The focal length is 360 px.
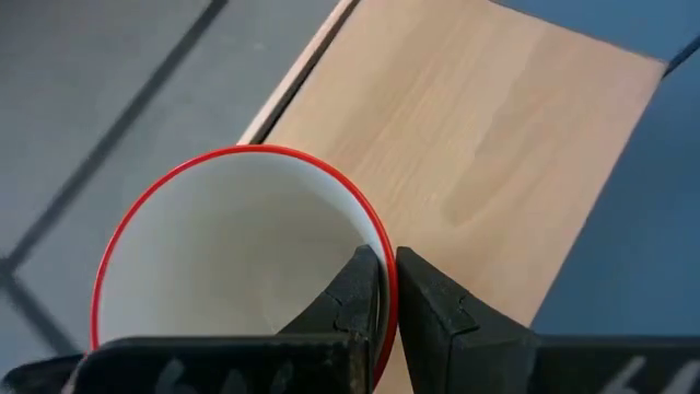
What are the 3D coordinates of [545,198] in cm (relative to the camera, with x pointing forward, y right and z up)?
(20.8, 11.3, 0.1)

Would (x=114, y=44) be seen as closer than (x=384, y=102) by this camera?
No

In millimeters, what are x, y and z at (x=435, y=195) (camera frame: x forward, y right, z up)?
(225, 53, 3)

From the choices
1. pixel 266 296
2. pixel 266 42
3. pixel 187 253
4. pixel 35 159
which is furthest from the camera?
pixel 35 159

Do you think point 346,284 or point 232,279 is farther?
point 232,279

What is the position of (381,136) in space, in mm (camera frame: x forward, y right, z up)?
(240, 19, 44)

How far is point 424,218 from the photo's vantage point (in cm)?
22.5

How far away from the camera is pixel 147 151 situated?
4.245ft

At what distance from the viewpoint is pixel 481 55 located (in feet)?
0.776

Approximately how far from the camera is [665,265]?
223 mm

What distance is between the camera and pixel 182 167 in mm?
114

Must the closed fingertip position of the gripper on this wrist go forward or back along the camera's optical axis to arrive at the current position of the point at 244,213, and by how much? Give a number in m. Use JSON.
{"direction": "forward", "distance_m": 0.023}

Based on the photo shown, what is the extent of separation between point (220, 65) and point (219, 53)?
53mm

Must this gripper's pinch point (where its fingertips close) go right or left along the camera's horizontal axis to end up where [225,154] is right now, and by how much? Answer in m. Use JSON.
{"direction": "left", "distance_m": 0.050}

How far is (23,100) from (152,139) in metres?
0.724

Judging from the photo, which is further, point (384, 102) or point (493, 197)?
point (384, 102)

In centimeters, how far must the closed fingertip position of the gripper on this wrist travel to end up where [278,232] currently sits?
5.1

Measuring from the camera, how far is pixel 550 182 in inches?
8.24

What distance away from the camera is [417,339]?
0.076 m

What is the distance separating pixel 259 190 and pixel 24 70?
2.065 m

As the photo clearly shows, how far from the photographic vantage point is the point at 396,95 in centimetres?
24.4

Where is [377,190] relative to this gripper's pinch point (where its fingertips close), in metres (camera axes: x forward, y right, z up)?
(0.124, 0.006, 0.025)

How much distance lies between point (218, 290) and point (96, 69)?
1.749 metres

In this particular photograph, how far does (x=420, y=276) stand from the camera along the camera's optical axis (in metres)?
0.083

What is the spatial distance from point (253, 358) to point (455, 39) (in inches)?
10.11

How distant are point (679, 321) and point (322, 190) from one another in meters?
0.244

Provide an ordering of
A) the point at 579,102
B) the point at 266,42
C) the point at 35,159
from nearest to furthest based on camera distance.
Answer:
the point at 579,102
the point at 266,42
the point at 35,159
